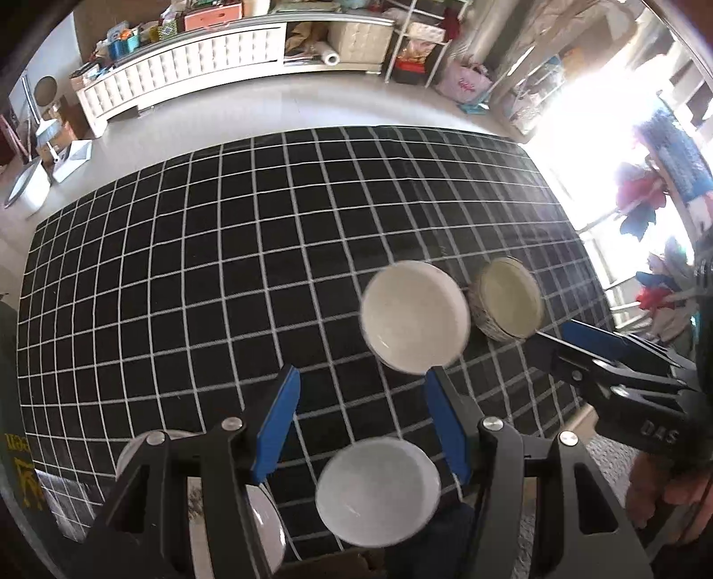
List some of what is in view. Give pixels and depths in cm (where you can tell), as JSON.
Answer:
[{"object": "long white cabinet", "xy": [201, 66]}, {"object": "smaller white bowl", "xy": [378, 492]}, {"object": "black checked cloth", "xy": [223, 267], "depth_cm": 29.1}, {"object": "plate", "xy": [268, 535]}]

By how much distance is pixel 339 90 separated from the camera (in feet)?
3.791

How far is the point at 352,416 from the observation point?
26.9 cm

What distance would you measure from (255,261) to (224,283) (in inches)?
1.77

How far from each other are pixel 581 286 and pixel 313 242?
513mm

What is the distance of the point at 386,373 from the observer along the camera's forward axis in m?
0.291

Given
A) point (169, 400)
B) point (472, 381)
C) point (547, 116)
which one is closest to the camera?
point (169, 400)

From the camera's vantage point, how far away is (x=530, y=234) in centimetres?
42.2

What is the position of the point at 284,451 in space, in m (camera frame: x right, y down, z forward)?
(-0.078, 0.159, 0.242)

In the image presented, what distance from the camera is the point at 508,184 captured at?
0.458 meters

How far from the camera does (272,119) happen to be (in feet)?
3.243

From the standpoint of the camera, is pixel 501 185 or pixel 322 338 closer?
pixel 322 338

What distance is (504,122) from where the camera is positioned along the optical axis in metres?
1.439

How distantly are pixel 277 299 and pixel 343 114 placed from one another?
1.179 m

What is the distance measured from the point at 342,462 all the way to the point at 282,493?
0.288 feet

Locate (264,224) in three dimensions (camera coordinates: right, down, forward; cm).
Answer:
(-12.0, -9.2, 32.0)

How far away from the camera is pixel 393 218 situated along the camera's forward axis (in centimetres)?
36.2

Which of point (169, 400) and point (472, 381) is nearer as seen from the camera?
point (169, 400)
